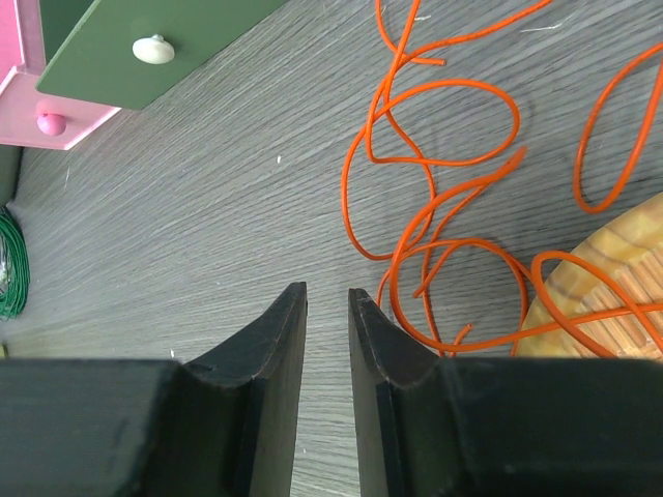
Q1. Determine whether point (x=646, y=194) is located at a distance greater than 8.4 cm from the camera. Answer yes or no.
A1. yes

Q2. Tell me the distance between the camera and point (x=437, y=254).
A2. 16.3 cm

Q3. I'd like the distance from the camera to point (x=348, y=285).
A3. 19.2 cm

Q4. What's the depth of point (x=180, y=162) in this frame?
A4. 27.6 cm

Q5. Tell me the distance from the viewpoint to point (x=491, y=64).
A5. 14.6 cm

Q6. Tell which is farther away: point (x=35, y=175) or point (x=299, y=466).
A6. point (x=35, y=175)

